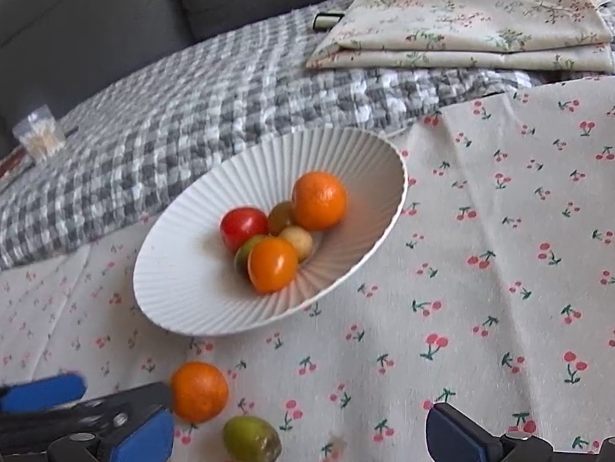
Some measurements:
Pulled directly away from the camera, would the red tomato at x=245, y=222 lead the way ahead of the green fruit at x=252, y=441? Yes
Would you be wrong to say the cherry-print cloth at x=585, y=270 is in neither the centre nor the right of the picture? Yes
